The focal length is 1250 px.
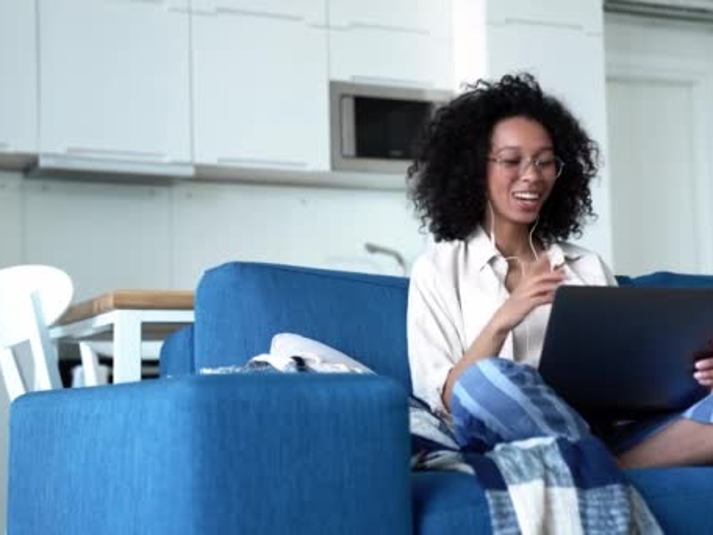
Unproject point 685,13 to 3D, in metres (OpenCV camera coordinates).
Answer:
(1.49, -1.15, 5.62)

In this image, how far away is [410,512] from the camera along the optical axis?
143cm

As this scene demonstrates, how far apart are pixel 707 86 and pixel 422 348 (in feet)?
13.6

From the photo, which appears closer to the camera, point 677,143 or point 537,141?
point 537,141

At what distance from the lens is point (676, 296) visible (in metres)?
1.83

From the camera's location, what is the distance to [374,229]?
523 cm

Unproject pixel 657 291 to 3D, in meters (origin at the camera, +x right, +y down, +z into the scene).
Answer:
(0.43, 0.03, 1.80)

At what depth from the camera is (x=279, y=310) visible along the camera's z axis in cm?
209

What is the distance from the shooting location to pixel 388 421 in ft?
4.65

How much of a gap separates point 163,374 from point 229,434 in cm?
113

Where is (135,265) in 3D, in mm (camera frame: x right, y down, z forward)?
(-854, -9, 4820)

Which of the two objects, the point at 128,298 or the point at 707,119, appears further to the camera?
the point at 707,119

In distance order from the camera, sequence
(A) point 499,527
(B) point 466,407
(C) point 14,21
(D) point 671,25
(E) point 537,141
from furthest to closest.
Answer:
(D) point 671,25 → (C) point 14,21 → (E) point 537,141 → (B) point 466,407 → (A) point 499,527

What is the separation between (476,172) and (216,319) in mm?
675

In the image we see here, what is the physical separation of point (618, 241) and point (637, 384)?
12.4 feet

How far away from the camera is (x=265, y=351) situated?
2046mm

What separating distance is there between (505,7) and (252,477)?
3.87m

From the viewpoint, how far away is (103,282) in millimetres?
4770

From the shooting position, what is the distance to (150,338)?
330 centimetres

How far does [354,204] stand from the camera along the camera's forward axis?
17.1 ft

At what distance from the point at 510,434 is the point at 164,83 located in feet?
10.4

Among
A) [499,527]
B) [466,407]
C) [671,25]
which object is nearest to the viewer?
[499,527]

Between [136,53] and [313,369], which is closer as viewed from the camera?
[313,369]
